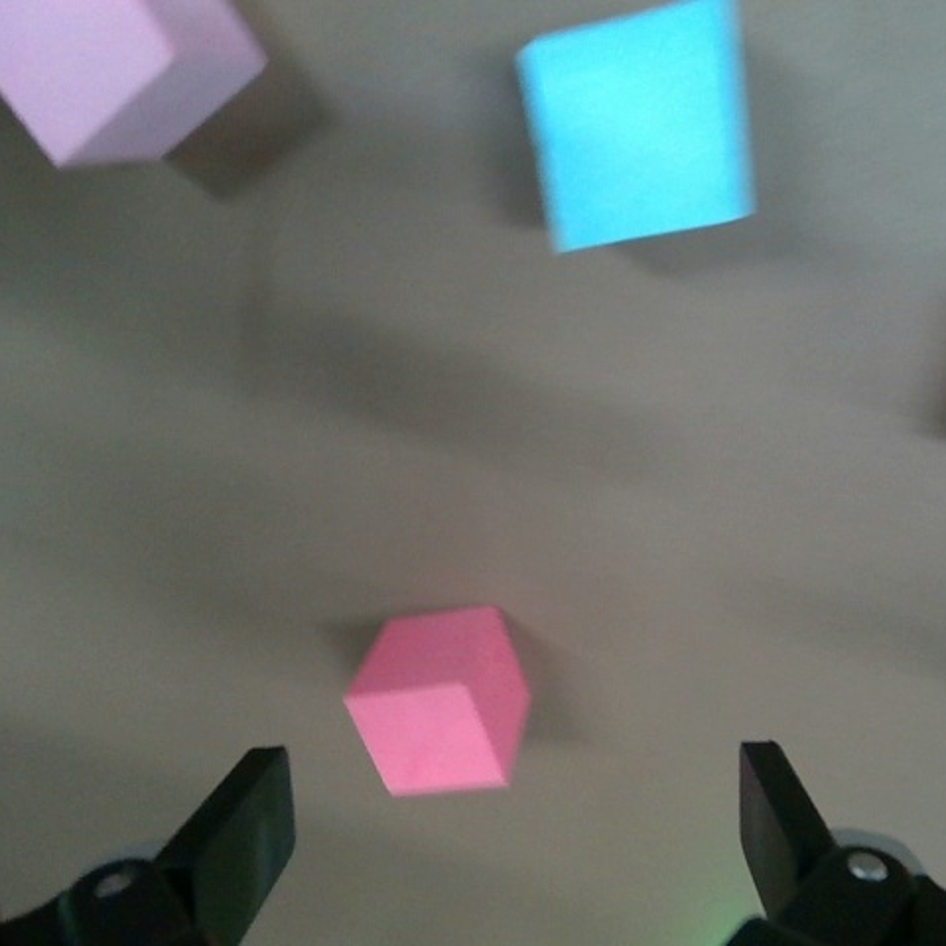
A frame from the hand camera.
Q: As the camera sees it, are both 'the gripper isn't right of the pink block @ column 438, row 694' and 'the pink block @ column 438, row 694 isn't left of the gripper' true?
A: No.
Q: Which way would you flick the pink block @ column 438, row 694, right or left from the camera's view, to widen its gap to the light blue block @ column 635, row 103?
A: Left.
